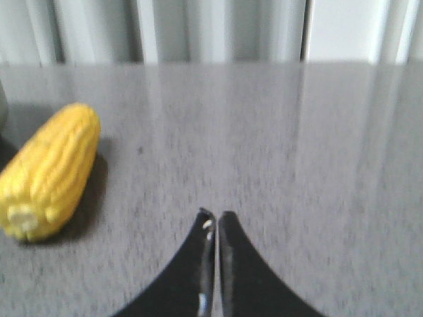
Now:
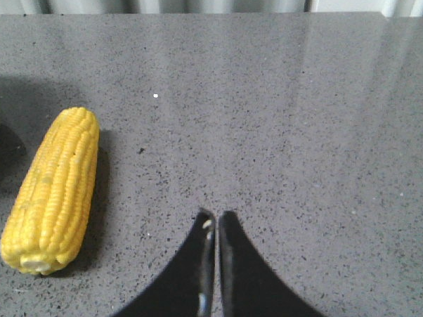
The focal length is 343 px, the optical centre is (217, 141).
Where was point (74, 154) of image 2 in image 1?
[74, 131]
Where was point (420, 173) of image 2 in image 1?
[420, 166]
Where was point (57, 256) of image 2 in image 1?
[47, 212]
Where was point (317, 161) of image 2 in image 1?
[315, 158]
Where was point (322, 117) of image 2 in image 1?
[318, 128]
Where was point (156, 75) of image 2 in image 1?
[158, 101]
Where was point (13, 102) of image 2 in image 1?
[19, 118]
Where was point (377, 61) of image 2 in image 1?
[368, 92]
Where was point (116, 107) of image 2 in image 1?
[118, 121]
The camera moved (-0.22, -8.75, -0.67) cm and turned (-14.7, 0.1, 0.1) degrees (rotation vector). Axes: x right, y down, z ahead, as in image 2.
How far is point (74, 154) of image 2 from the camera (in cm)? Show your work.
Same point in image 1: (74, 131)
Lens distortion: small
Without the rotation = (74, 131) rotated by (14.7, -0.1, -0.1) degrees = (67, 40)
Disparity in y = 40 - 154 = -114 px
Pixels from centre = 40 - 141 = -101 px
Depth = (focal length * move down - pixels from centre * move ahead) / disparity = (343 * (-8.75) - (-101) * (-0.67)) / (-114) = (-3001.25 - 67.67) / (-114) = -3068.92 / (-114) = 26.9 cm
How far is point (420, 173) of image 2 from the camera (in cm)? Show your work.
Same point in image 1: (420, 166)
Lens distortion: small
Without the rotation = (420, 166) rotated by (14.7, -0.1, -0.1) degrees = (422, 77)
Disparity in y = 77 - 173 = -96 px
Pixels from centre = 77 - 141 = -64 px
Depth = (focal length * move down - pixels from centre * move ahead) / disparity = (343 * (-8.75) - (-64) * (-0.67)) / (-96) = (-3001.25 - 42.88) / (-96) = -3044.13 / (-96) = 31.7 cm
